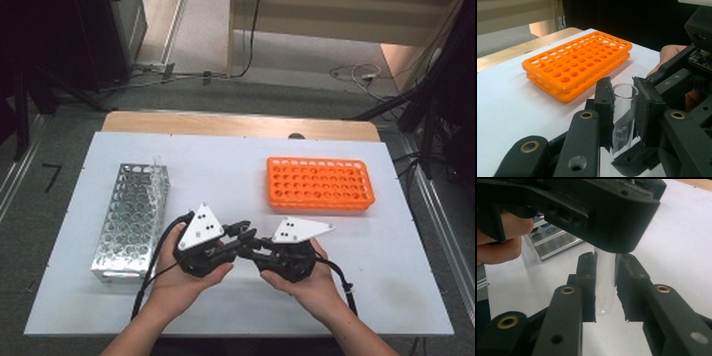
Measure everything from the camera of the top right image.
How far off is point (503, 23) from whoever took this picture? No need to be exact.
Roughly 146cm.
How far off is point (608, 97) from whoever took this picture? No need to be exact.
Roughly 8cm.
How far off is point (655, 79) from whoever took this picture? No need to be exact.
Roughly 14cm.
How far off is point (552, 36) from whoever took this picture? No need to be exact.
Roughly 59cm.
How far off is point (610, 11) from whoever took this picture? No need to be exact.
Roughly 123cm.
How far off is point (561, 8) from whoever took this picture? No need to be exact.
Roughly 174cm.
